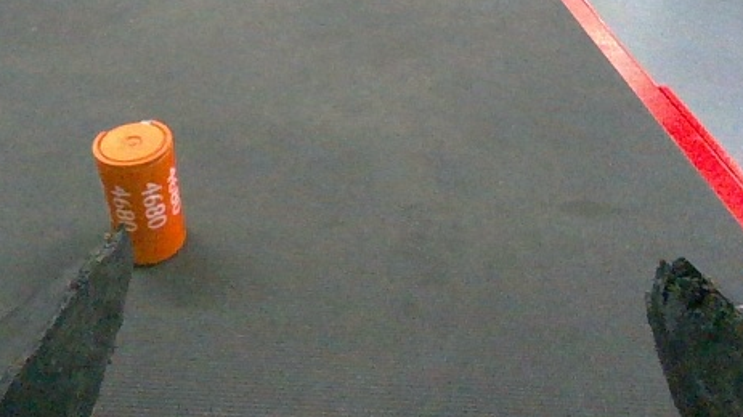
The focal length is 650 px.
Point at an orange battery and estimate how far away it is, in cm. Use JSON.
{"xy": [140, 190], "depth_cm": 36.7}
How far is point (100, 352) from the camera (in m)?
0.090
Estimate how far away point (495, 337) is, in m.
0.360
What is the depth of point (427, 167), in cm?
49.7
